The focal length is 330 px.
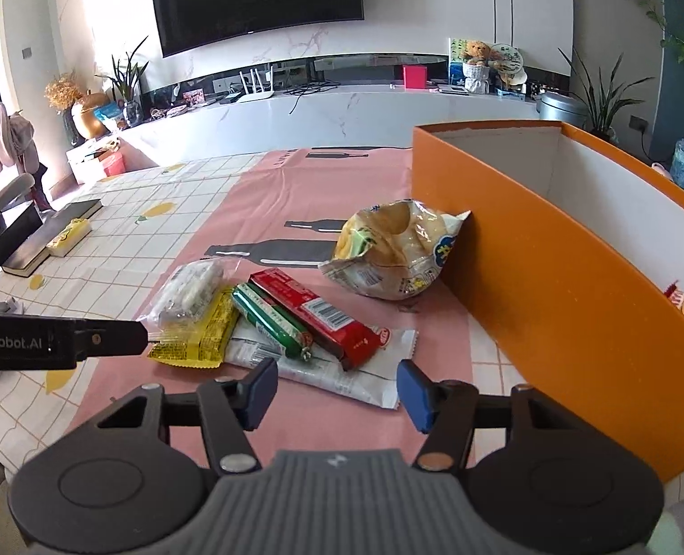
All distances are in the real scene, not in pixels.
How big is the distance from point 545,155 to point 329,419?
1.185ft

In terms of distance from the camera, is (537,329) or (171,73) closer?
(537,329)

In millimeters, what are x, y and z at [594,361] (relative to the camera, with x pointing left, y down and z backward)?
(-136, 44, -140)

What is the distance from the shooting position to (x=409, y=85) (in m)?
1.56

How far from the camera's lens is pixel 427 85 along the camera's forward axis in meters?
1.57

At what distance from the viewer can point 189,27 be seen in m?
1.41

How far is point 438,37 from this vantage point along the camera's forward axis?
4.711ft

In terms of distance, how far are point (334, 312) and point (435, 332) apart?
0.08 meters

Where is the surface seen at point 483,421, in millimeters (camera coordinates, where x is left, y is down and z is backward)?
(-40, 40, -83)

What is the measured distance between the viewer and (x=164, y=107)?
188.6 centimetres

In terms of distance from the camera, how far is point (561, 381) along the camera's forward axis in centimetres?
16.7

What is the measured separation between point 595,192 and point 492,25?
1.72 metres

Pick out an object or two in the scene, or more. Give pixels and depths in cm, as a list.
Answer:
- puffed chip bag [395,248]: 23.8 cm
- white wrapper [341,376]: 21.2 cm
- red bar [318,318]: 22.5 cm
- orange box [553,288]: 16.2 cm

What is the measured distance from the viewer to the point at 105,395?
209 millimetres

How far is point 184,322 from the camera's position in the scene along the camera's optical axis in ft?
0.77

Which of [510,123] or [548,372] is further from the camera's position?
[510,123]

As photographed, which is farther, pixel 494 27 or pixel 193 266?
pixel 494 27

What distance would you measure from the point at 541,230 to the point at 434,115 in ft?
5.33
